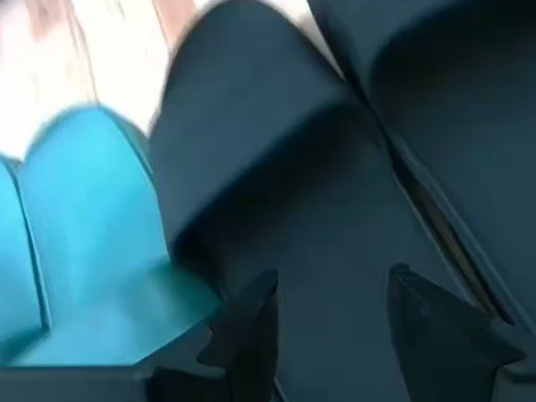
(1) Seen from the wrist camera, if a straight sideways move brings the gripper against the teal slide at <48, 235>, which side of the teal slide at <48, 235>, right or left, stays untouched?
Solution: left
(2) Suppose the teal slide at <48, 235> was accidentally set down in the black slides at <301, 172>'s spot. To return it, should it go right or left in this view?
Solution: left
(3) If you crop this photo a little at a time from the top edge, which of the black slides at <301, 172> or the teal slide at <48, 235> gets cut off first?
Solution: the black slides
